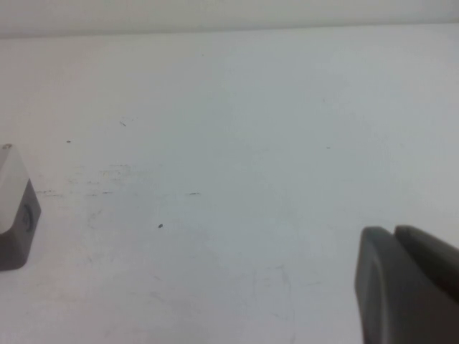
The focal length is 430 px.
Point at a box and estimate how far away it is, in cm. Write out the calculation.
Position in the image: (14, 216)
Opposite edges: (20, 157), (20, 266)
Apparent size = 266 − 157 = 109 px
Physical size ≈ 8.2 cm
Depth = focal length × physical size / apparent size = 430 × 8.2 / 109 = 32.3 cm
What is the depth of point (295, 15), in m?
0.694
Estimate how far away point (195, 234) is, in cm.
33.7
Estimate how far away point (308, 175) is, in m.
0.391
